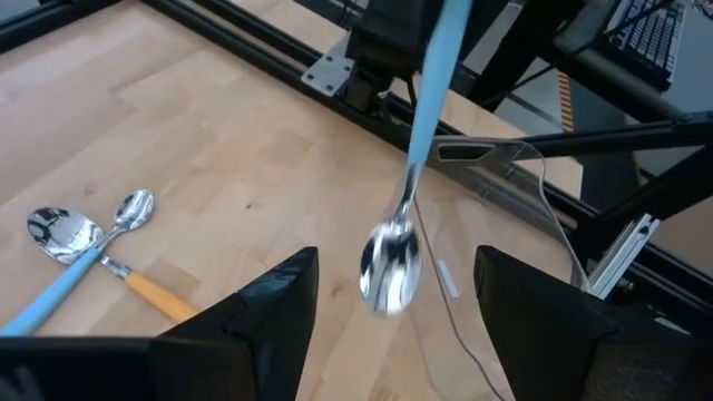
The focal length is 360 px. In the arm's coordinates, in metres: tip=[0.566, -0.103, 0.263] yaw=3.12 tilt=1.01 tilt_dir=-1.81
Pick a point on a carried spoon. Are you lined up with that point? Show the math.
Carried spoon: pixel (392, 262)
Going straight down, the gripper lands at: (278, 392)
Offset right in the picture ≈ 0.017 m
Offset up in the picture ≈ 0.023 m
Picture right, in the arm's axes = (cos(yaw), sin(yaw)) = (cos(3.12), sin(3.12)) = (-1.000, 0.022)
Picture up, in the arm's axes = (-sin(yaw), cos(yaw)) = (-0.022, -1.000)
Move = offset right × picture right + offset up × picture up = 0.017 × (-1.000, 0.022) + 0.023 × (-0.022, -1.000) = (-0.018, -0.023) m
Goal = tip + move = (0.566, -0.103) + (-0.018, -0.023) = (0.548, -0.126) m
Distance to move = √((-0.018)² + (-0.023)²) = 0.029 m
Lined up (within 0.02 m)? 0.029 ≥ 0.02, so no
